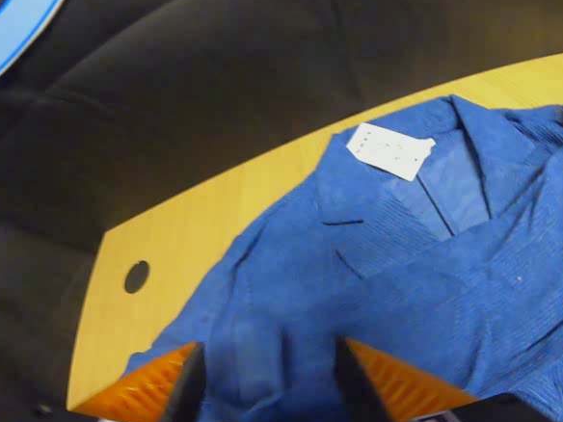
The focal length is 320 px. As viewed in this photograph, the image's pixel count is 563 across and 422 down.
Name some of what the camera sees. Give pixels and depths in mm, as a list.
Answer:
- yellow wooden table (176, 228): 411 mm
- blue button-up jacket (504, 286): 169 mm

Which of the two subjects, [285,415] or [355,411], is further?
[285,415]

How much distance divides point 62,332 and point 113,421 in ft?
2.264

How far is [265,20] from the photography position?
263 mm

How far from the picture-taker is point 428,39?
0.287 metres

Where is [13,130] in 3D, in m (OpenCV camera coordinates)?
(-0.361, -0.134, 0.285)

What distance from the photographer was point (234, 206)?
381 millimetres

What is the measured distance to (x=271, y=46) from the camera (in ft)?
0.956

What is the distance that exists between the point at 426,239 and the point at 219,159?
11.80 inches

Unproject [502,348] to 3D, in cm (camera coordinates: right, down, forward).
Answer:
(15.0, 9.8, 14.4)

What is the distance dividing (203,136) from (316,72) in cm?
17.0

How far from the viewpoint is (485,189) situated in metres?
0.226

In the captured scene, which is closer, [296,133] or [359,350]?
[359,350]

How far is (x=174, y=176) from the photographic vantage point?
0.433 metres

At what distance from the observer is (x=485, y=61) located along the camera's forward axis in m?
0.307

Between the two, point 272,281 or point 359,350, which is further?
point 272,281

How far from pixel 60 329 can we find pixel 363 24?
2.732ft

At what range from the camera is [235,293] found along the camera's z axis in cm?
28.5
